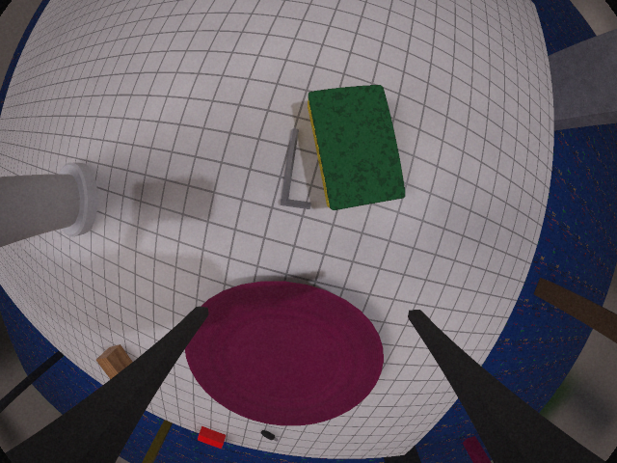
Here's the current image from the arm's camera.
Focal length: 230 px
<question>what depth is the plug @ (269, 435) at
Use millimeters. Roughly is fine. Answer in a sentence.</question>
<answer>I'd estimate 245 millimeters.</answer>
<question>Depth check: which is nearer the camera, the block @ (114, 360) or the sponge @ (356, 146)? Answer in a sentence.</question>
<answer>The sponge is nearer the lens.</answer>
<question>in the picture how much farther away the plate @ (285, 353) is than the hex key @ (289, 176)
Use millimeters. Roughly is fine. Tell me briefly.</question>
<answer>About 32 millimeters further away.</answer>
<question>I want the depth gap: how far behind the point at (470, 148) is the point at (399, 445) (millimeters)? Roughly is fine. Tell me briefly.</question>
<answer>Something like 84 millimeters.</answer>
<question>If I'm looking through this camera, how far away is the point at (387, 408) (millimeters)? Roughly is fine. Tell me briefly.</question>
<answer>247 millimeters or so.</answer>
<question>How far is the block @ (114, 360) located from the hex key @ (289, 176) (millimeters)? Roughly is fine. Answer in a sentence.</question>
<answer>I'd say 325 millimeters.</answer>
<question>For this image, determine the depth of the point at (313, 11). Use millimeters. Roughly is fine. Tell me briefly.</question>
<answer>Looks like 162 millimeters.</answer>
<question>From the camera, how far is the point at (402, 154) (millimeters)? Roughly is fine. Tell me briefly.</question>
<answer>191 millimeters from the camera.</answer>
